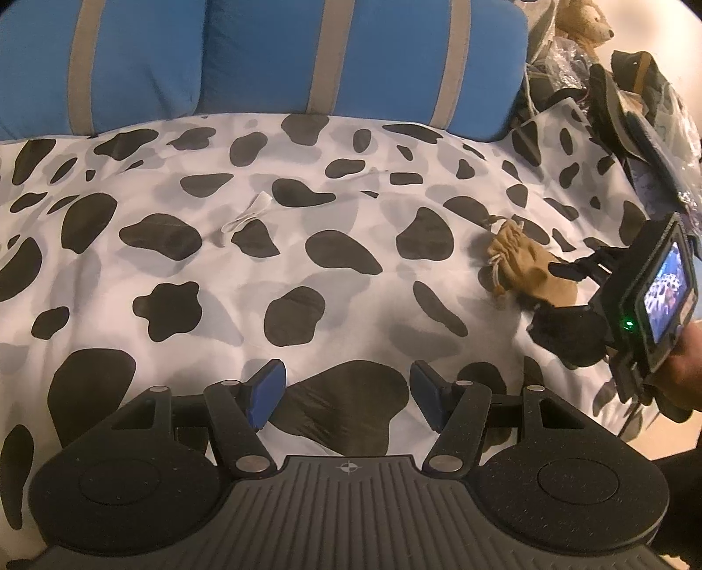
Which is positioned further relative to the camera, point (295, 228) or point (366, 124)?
point (366, 124)

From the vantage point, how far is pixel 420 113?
0.499 m

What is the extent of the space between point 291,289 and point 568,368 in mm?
293

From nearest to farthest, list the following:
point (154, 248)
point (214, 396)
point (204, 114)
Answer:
1. point (214, 396)
2. point (154, 248)
3. point (204, 114)

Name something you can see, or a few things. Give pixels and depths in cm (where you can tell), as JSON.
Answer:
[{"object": "pouch", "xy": [521, 267], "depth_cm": 32.5}, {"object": "plush toy", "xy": [581, 23]}, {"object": "small white cloth strip", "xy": [247, 215], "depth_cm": 31.7}]

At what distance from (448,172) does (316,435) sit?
402 millimetres

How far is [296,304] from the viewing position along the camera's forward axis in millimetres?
268

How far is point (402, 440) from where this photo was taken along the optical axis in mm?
214

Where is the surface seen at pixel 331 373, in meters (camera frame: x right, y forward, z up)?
(-0.012, 0.235, -0.059)

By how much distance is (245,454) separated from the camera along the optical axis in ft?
0.208

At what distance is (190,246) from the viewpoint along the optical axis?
0.916 ft

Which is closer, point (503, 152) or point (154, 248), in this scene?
point (154, 248)

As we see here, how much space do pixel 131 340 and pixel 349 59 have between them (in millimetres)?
472

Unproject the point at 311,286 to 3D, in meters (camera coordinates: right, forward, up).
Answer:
(-0.032, 0.282, 0.006)

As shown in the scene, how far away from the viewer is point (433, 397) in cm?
10.5

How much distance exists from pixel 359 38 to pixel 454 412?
1.703ft

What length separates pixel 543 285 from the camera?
1.042ft

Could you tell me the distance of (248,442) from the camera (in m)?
0.068
